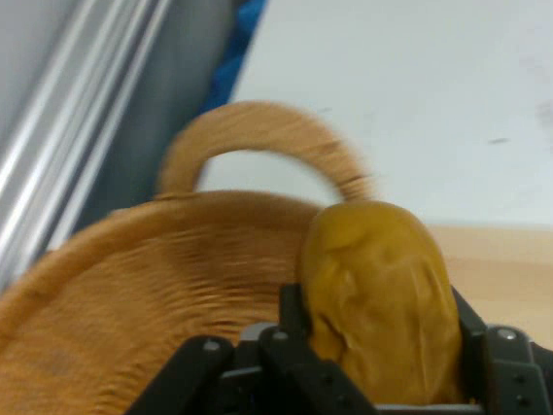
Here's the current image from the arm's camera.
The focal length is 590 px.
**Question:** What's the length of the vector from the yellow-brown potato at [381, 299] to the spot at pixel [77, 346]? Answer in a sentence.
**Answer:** The distance from the yellow-brown potato at [381, 299] to the spot at pixel [77, 346] is 20 cm.

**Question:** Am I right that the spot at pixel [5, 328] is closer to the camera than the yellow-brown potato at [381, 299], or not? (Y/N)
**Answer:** N

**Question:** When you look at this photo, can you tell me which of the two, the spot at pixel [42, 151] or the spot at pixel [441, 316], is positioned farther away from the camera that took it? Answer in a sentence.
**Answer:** In terms of distance to the camera, between the spot at pixel [42, 151] and the spot at pixel [441, 316] the larger belongs to the spot at pixel [42, 151].

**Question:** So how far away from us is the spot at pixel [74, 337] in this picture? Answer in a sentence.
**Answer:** From the viewpoint of this photo, the spot at pixel [74, 337] is 29 cm away.

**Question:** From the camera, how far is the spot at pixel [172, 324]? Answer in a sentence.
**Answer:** The distance between the lens and the spot at pixel [172, 324] is 31 cm.

